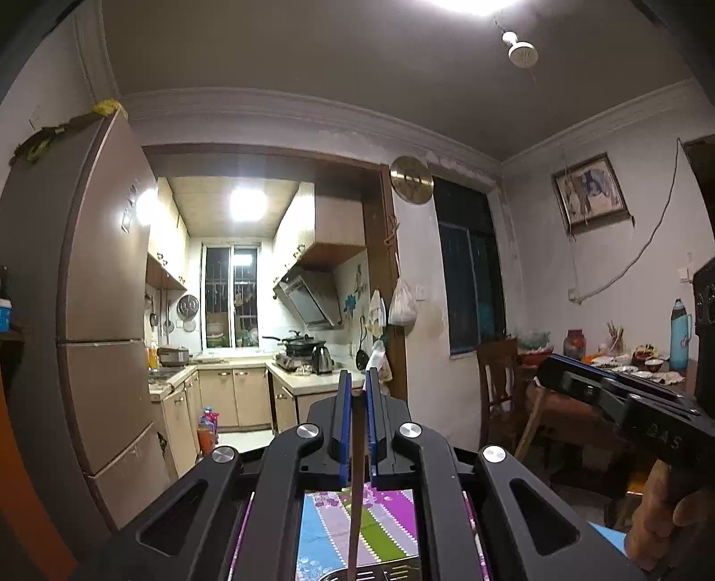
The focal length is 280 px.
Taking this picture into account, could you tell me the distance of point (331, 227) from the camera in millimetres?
1754

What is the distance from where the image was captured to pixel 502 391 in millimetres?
1785

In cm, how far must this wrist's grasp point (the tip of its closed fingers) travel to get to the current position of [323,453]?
5.8

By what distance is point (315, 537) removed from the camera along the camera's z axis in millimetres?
376

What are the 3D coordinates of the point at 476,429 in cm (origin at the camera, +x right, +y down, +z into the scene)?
(89.6, 93.4, 176.2)

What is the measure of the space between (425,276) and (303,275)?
1.082 metres

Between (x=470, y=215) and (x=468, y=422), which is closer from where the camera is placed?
(x=468, y=422)

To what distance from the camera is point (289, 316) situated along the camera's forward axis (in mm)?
3444

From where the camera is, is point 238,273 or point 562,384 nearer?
point 562,384

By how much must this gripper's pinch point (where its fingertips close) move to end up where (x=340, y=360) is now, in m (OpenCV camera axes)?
(-0.134, 0.452, 2.210)

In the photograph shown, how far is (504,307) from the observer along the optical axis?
219.1 centimetres

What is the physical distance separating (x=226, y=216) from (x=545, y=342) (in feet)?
10.662

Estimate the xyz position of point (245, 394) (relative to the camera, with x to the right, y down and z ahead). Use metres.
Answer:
(-1.195, 0.976, 2.694)

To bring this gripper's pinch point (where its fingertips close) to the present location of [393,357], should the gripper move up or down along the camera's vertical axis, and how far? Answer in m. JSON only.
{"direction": "down", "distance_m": 0.274}

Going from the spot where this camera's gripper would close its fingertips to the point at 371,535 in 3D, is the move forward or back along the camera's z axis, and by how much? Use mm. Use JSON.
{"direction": "forward", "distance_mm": 253}

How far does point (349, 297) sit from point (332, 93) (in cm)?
153.7

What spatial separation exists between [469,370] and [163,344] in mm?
3160

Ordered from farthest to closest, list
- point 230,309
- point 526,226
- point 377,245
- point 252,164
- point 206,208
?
point 230,309
point 206,208
point 526,226
point 377,245
point 252,164

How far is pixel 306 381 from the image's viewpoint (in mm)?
1767

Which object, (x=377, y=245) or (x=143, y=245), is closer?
(x=143, y=245)

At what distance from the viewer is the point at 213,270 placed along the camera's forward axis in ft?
10.488

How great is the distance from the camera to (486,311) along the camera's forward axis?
6.796 ft

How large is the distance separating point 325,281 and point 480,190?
166.5 centimetres

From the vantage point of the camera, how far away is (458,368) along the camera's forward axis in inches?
67.82

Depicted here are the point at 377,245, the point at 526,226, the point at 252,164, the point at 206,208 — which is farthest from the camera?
the point at 206,208

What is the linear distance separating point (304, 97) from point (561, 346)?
2.633 metres

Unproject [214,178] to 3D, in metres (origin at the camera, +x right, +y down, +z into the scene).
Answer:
(-1.157, -1.028, 1.859)
